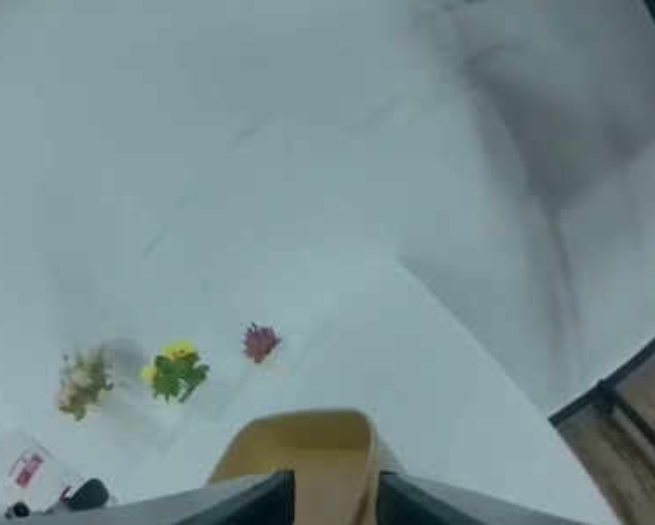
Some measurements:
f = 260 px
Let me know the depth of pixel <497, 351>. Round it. From the viewpoint of this photo, pixel <497, 351> is 20 in away.
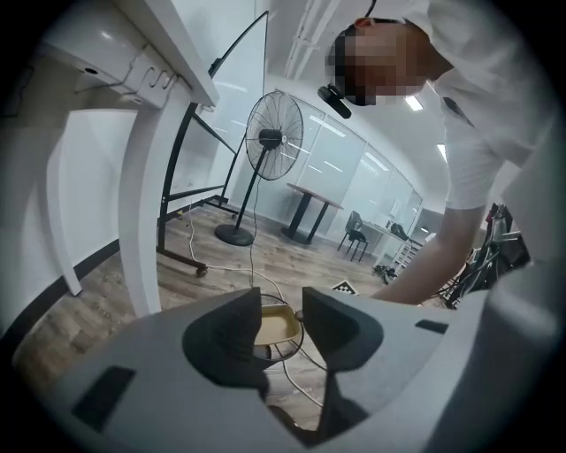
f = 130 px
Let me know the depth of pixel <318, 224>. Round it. From the viewpoint of this photo, pixel <318, 224> is 87 in away.
